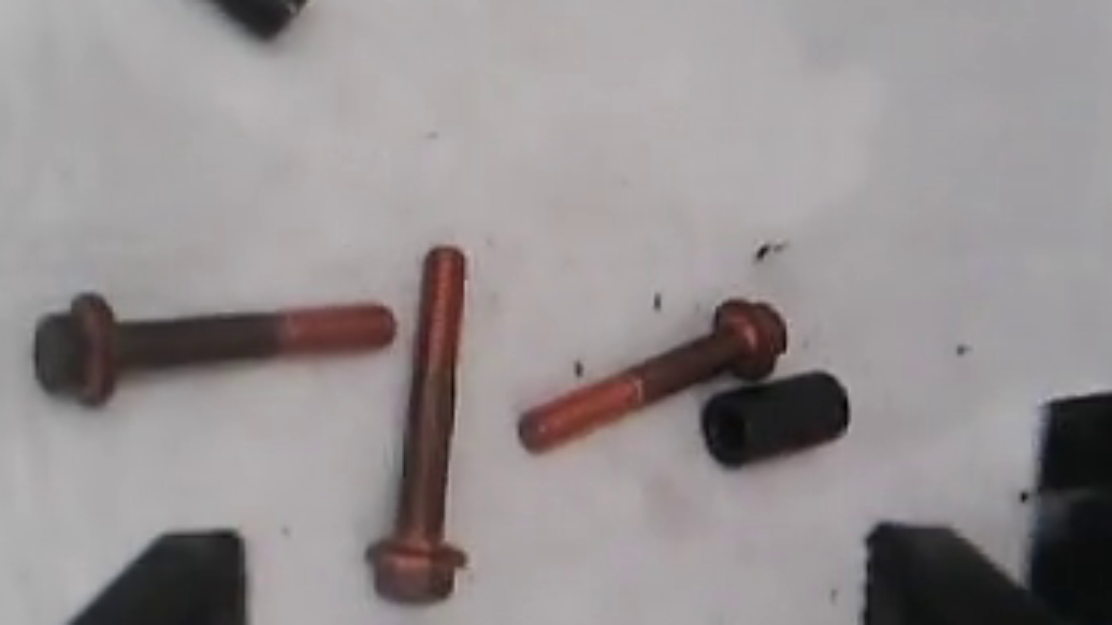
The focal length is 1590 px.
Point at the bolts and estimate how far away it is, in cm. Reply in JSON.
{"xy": [433, 420], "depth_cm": 32.7}
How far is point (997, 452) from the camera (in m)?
0.434
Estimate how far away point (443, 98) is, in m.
0.357
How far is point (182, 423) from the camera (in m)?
0.306
